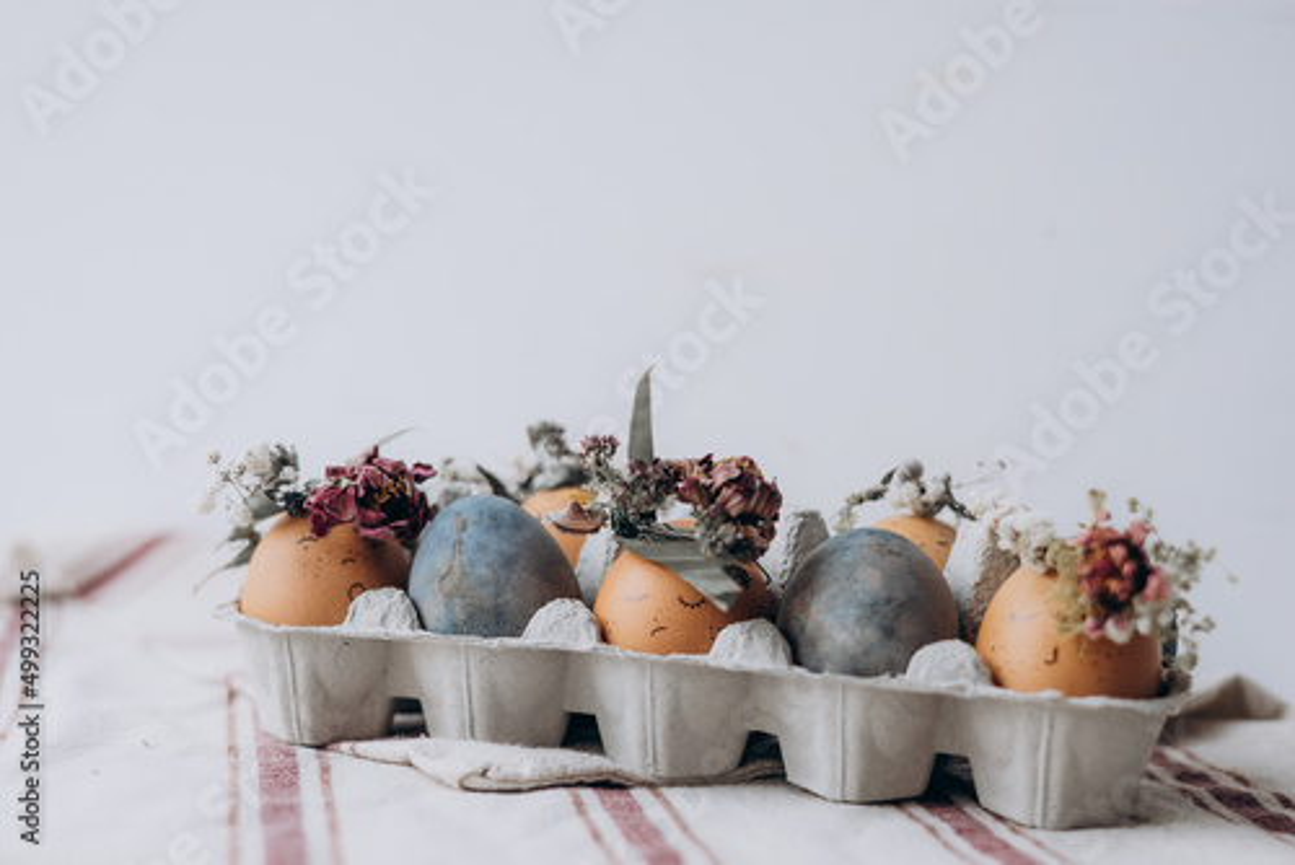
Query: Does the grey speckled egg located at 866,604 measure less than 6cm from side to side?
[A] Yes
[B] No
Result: [A]
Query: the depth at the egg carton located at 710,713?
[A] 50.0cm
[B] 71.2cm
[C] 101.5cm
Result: [A]
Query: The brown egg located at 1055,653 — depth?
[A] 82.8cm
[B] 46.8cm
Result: [B]
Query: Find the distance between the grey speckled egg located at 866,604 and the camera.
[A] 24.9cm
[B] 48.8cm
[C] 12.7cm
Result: [B]
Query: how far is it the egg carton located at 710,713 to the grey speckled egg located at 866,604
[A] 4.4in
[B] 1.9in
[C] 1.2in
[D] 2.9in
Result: [B]
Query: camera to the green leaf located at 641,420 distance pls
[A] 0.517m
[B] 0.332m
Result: [A]
